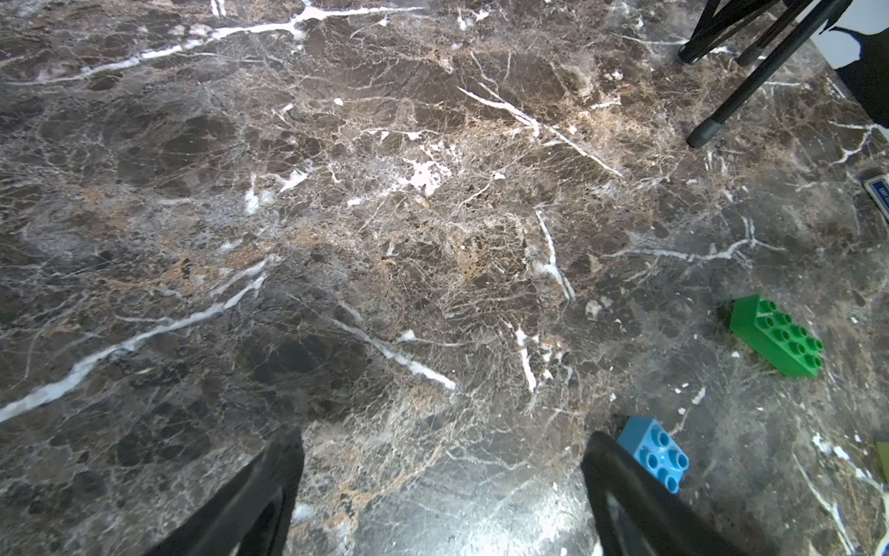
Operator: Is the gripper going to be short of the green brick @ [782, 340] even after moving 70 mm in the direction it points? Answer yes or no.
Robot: yes
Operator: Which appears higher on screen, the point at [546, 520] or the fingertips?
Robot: the fingertips
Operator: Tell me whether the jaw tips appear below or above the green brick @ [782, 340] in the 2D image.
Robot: below
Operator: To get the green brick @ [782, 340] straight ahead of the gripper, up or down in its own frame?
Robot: down
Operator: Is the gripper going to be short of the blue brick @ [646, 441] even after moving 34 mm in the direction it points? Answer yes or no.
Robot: yes
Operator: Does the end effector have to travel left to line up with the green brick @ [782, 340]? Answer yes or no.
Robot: no
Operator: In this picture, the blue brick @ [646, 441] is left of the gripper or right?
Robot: right
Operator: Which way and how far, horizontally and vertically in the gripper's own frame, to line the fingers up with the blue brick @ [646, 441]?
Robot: right: 132 mm; down: 91 mm
